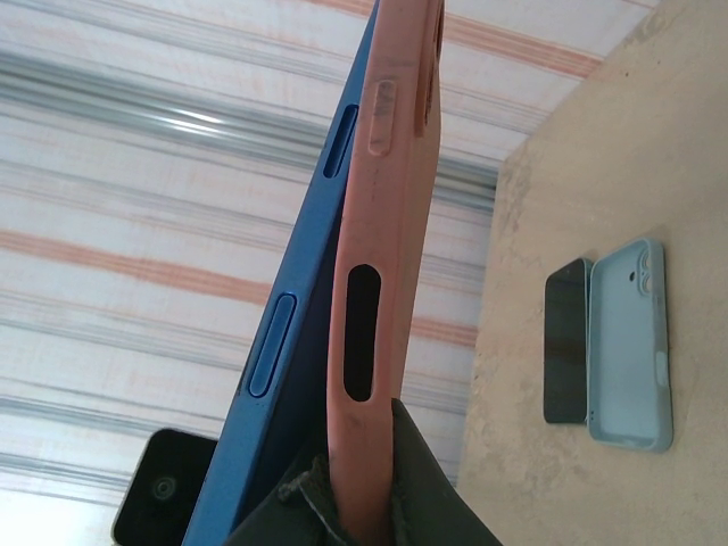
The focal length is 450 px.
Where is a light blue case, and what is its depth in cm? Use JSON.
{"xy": [628, 372], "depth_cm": 32.5}
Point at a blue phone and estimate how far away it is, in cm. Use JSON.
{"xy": [279, 400], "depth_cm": 8.2}
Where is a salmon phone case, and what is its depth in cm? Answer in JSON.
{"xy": [393, 170], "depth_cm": 7.5}
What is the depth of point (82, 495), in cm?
61.5
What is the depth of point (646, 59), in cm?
39.0
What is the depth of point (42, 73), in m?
0.689
